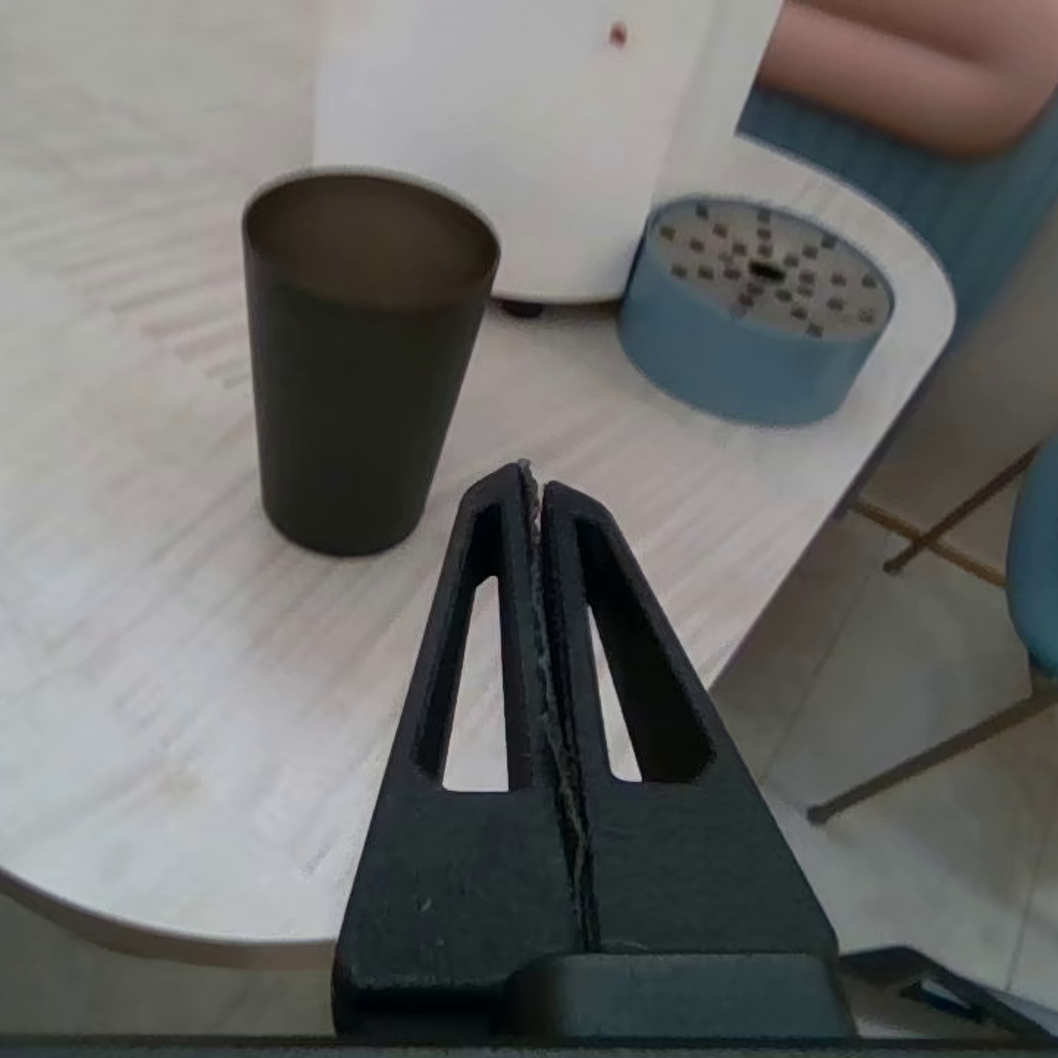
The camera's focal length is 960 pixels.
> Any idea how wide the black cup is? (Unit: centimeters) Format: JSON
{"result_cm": 7.1}
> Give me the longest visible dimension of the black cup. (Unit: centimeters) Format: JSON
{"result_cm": 13.6}
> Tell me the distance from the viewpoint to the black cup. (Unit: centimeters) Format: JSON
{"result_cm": 32.7}
